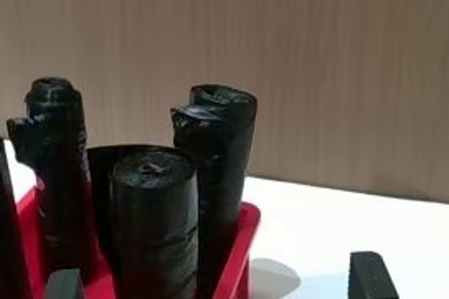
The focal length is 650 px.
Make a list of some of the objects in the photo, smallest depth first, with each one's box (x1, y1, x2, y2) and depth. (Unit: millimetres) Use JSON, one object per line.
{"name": "black plastic roll", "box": [87, 144, 168, 278], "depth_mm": 360}
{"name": "black plastic roll", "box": [8, 78, 97, 282], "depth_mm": 447}

